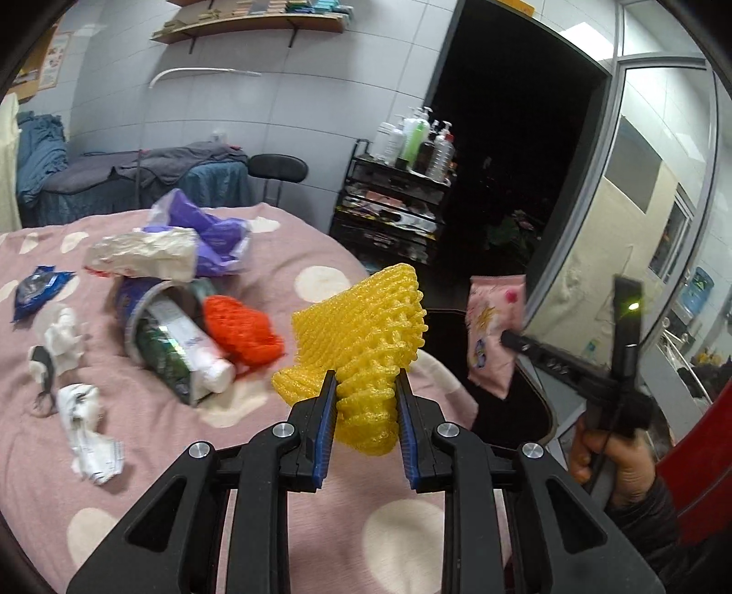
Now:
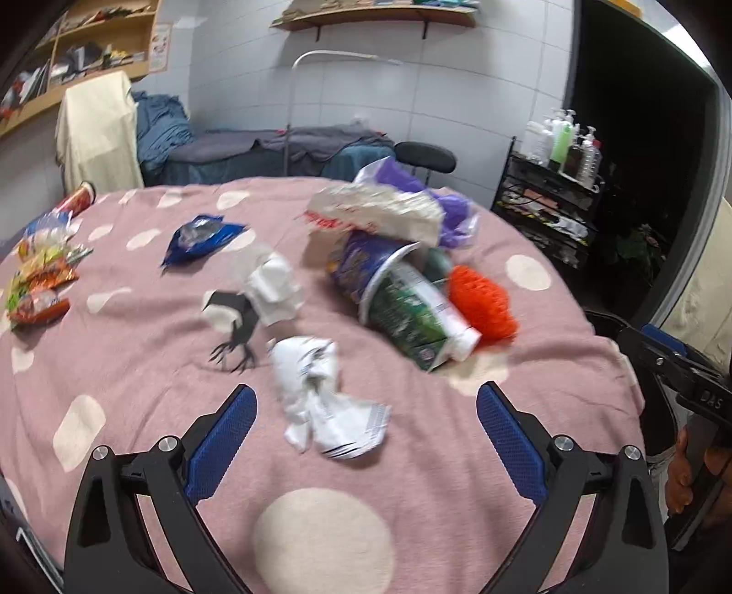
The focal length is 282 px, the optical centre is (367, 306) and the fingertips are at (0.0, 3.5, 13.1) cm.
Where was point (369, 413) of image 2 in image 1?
[110, 448]
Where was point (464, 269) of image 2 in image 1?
[214, 298]
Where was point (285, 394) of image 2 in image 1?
[65, 433]
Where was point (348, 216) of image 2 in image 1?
[111, 266]
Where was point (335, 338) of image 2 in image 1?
[105, 381]
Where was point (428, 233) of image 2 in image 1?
[179, 269]
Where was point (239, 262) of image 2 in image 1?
[40, 321]
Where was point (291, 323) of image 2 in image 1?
[73, 372]
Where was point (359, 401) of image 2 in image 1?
[105, 438]
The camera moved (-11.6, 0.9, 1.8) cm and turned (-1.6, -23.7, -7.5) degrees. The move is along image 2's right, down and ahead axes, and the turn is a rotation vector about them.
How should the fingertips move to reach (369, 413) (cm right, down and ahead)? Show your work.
Match in image 1: (110, 448)
Lens distortion: too large to triangulate
Estimated depth ≈ 14.1 cm
Right of the camera ≈ 0.1 cm
Down from the camera ≈ 5.6 cm
Offset = (right, down, depth) - fingertips = (0.1, 5.6, 14.1) - (0.0, 3.5, 13.1) = (0.1, 2.1, 1.0) cm
Would closing now pinch that exact spot? no
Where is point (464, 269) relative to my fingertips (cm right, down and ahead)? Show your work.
Match in image 1: (214, 298)
Lens distortion: too large to triangulate
Estimated depth ≈ 23.2 cm
Right of the camera ≈ 8.4 cm
Down from the camera ≈ -3.2 cm
Offset = (right, down, depth) - fingertips = (8.4, -3.2, 23.2) - (0.0, 3.5, 13.1) = (8.4, -6.7, 10.1) cm
Would closing now pinch that exact spot? no
